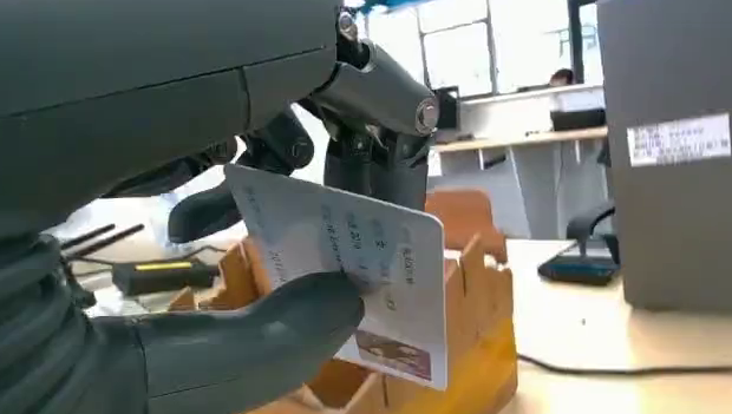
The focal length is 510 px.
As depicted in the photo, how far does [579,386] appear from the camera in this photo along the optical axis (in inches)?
12.06

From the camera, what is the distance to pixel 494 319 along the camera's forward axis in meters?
0.287

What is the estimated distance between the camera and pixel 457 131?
275.9cm

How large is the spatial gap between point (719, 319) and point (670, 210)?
0.298 ft

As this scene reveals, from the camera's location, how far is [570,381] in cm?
31.5

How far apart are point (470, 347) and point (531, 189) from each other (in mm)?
2330

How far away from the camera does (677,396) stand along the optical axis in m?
0.274

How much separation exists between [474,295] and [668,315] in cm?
20.6

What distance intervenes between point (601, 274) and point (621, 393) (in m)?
0.190

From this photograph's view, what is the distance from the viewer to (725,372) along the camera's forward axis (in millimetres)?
285

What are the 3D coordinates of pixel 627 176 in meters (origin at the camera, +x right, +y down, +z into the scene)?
(0.193, -0.023, 0.359)

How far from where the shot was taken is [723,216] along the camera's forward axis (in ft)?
1.080

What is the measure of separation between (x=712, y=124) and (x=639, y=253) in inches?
4.22

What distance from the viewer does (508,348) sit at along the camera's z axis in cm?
30.0

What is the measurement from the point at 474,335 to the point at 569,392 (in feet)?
0.292

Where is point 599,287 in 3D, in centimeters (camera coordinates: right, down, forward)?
(21.9, 7.5, 45.3)

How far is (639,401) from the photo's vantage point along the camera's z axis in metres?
0.277

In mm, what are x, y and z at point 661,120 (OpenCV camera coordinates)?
(204, -60, 334)
